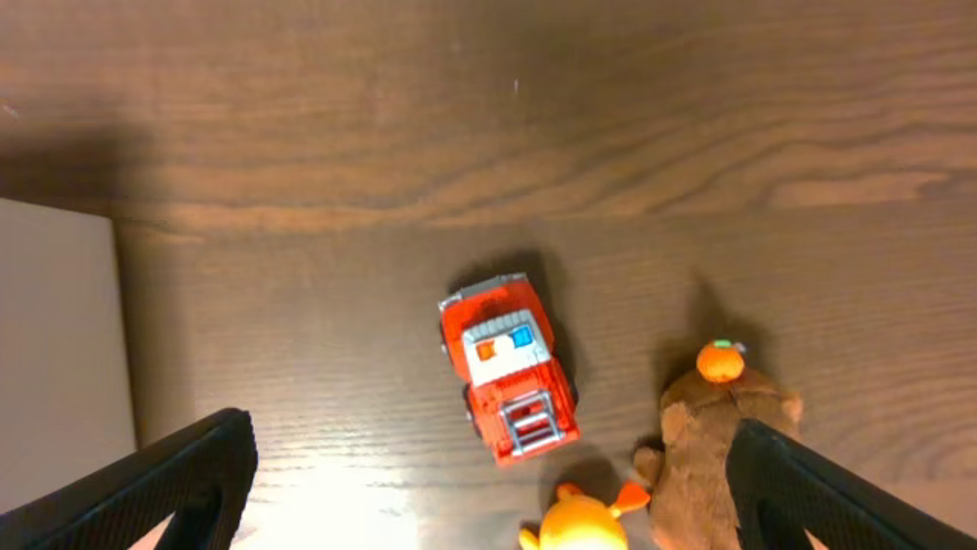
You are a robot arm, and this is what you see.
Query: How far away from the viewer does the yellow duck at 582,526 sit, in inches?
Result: around 10.9 inches
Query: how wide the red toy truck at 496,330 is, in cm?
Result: around 4.6 centimeters
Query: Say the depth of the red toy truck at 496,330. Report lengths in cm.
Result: around 24.8 centimeters
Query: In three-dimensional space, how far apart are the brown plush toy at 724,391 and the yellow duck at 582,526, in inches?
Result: around 4.3 inches
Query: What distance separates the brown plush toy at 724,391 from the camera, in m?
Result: around 0.268 meters
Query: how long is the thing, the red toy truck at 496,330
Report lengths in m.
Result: around 0.097 meters
